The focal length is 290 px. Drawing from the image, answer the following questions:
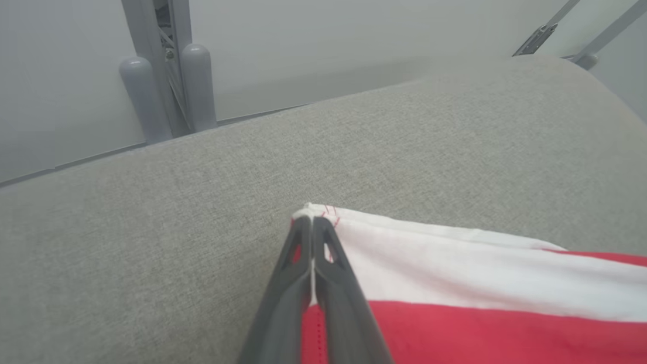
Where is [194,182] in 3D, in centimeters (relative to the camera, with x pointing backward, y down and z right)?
(-16.2, 0.0, -7.4)

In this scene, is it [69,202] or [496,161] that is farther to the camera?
[496,161]

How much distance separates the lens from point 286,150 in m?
0.195

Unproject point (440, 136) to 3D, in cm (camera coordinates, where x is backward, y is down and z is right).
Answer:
(-22.9, -3.5, 9.1)

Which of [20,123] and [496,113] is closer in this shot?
[496,113]

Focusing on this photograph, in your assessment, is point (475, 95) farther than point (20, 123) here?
No

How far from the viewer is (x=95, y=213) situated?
137 mm

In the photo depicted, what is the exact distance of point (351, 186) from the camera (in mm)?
192

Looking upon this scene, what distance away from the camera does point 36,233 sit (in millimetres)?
124

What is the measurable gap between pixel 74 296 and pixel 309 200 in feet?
0.399

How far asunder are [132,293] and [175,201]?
0.050 metres

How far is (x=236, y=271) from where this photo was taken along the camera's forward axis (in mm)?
139

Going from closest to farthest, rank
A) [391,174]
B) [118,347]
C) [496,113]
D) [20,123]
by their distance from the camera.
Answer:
[118,347] < [391,174] < [496,113] < [20,123]

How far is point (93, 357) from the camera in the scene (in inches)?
4.06

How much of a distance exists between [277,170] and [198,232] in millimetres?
62

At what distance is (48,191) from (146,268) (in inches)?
2.70

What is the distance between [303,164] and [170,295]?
0.353ft

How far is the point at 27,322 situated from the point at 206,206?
0.286 ft

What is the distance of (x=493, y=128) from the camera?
23.2 cm

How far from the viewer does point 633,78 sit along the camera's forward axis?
758 millimetres

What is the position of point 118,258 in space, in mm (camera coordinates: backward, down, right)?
(-127, 36, -95)

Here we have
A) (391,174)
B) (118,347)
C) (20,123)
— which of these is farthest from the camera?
(20,123)

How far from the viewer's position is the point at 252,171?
0.177 metres
